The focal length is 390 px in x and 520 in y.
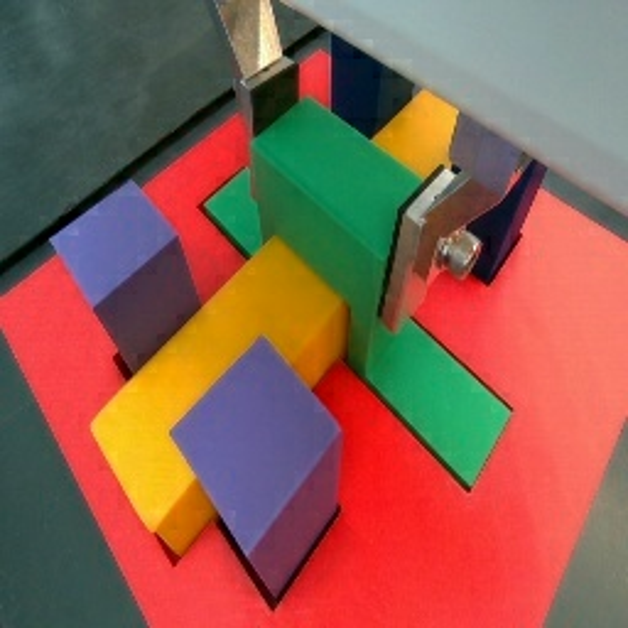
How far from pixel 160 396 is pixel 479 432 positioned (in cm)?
11.7

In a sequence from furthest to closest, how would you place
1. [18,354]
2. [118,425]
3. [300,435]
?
[18,354] → [118,425] → [300,435]

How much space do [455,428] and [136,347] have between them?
0.12 meters

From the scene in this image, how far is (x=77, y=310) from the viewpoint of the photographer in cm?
17.9

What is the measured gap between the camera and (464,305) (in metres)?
0.17

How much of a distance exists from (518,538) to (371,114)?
0.14m

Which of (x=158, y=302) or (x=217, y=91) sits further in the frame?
(x=217, y=91)

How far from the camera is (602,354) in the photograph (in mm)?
159

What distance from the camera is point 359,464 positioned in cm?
14.2

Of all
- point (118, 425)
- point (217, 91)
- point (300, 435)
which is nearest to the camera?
point (300, 435)

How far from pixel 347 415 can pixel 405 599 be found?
0.167 feet

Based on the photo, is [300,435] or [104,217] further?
[104,217]

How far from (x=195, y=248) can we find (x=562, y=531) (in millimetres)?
176

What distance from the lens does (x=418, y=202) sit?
0.11 metres

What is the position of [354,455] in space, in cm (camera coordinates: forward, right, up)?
(14.4, 1.8, -3.9)

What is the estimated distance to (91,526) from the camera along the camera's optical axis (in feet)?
0.62

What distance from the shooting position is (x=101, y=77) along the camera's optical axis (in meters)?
0.29

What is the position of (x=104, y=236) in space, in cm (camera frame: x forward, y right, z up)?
(12.1, -6.4, 1.9)

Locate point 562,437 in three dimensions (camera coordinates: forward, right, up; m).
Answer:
(0.144, 0.097, -0.034)

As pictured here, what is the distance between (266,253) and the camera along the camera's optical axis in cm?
15.1

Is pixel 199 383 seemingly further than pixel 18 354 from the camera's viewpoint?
No

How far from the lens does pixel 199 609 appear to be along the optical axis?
0.12m

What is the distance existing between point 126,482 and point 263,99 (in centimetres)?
10.6
